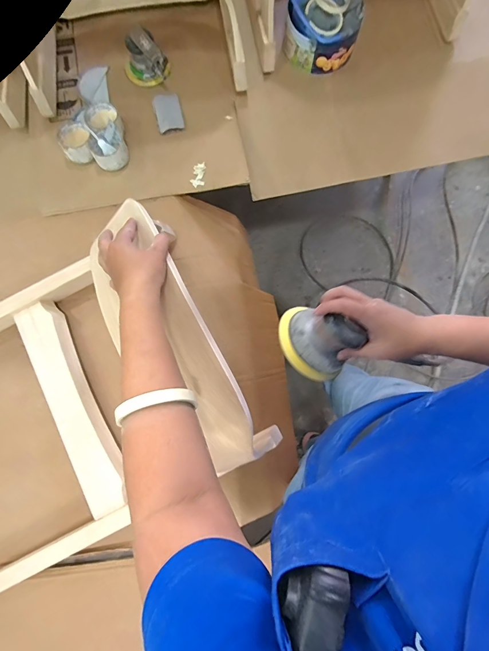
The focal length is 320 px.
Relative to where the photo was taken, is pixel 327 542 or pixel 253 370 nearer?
pixel 327 542

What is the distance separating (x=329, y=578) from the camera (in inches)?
6.32

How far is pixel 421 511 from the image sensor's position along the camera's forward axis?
18.5cm

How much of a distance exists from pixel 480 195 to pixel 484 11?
0.719 meters

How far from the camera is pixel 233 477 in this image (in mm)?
662

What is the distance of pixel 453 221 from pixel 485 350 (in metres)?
1.292

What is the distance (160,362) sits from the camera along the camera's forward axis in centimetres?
33.4

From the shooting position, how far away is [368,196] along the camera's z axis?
136.5 cm

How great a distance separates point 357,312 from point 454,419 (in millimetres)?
181

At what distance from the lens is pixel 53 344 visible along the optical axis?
64.6cm

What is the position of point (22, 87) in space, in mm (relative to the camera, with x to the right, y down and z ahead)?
(-519, -556, 746)

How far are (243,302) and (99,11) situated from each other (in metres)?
0.864

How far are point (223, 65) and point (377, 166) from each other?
49.0 centimetres

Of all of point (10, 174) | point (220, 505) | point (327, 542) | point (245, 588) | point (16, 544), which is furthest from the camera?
point (10, 174)

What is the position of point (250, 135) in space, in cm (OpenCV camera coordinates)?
(1.6, -50.5, 85.2)

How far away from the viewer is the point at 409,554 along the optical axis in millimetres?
167

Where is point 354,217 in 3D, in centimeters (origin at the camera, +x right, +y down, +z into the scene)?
(47.7, -47.0, 139.2)

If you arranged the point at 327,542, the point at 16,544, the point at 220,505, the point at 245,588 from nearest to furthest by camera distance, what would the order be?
1. the point at 327,542
2. the point at 245,588
3. the point at 220,505
4. the point at 16,544

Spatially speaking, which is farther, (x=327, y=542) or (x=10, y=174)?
(x=10, y=174)

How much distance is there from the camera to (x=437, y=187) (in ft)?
4.546

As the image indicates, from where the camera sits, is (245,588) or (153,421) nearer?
(245,588)

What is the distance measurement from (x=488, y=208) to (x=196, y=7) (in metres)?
1.358

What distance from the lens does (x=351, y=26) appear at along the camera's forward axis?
2.494 feet
